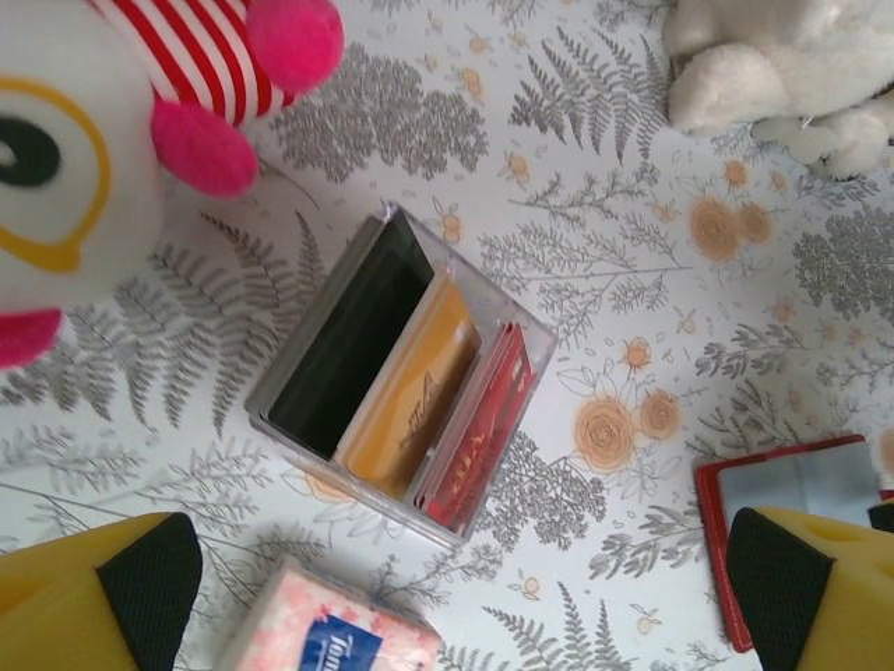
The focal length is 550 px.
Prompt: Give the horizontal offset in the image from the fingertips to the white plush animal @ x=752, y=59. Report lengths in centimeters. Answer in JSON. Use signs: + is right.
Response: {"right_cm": 18.9}

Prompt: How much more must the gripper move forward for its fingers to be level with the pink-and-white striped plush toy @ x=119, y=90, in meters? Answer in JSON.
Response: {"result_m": 0.131}

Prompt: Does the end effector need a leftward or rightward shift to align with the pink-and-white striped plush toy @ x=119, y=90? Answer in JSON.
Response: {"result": "left"}

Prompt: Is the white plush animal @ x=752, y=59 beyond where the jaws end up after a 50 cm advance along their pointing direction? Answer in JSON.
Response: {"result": false}

